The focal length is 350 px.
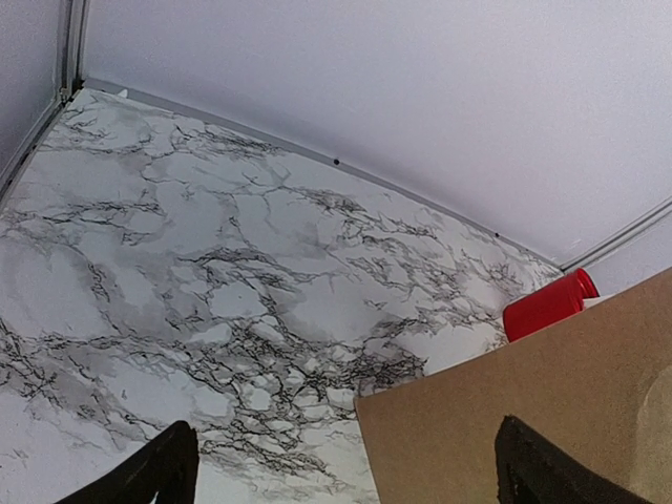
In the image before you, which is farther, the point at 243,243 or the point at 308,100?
the point at 308,100

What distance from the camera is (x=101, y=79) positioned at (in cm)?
38.1

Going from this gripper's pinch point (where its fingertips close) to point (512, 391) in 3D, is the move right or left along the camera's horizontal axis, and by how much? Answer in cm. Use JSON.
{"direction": "right", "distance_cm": 10.9}

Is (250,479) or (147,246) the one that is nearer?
(250,479)

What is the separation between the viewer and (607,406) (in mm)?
150

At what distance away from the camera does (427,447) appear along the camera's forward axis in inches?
10.19

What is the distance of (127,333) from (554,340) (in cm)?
32.4

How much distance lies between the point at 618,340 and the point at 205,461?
0.309 m

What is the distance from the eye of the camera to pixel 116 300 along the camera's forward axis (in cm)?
27.2

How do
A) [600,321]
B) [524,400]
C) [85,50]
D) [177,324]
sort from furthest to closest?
[85,50] > [177,324] > [524,400] > [600,321]

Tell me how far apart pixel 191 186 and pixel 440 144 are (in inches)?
15.01

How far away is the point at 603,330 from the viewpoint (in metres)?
0.155

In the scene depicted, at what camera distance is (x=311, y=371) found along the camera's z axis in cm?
34.4

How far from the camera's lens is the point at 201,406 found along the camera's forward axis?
27.1cm

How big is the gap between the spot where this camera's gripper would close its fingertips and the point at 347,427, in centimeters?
26.6

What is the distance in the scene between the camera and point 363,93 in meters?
0.456

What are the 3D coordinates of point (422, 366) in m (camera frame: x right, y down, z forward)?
(0.100, 0.135, 0.422)

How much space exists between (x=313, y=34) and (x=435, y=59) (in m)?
0.163

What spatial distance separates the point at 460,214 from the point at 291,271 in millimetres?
434

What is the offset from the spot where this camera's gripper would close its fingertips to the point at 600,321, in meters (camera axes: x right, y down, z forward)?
(0.140, -0.019, 0.065)

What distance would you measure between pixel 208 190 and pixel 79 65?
11.33 inches

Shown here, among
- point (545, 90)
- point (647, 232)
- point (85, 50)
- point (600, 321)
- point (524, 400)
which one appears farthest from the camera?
point (647, 232)

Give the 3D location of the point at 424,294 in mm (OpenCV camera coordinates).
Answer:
(115, 50, 489)

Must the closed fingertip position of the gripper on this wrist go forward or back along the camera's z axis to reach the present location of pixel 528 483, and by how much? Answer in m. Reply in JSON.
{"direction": "back", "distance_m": 0.021}

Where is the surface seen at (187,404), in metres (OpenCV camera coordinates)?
(-0.132, 0.124, 0.266)

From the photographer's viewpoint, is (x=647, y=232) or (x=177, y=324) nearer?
(x=177, y=324)

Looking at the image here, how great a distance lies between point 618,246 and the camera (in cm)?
76.1
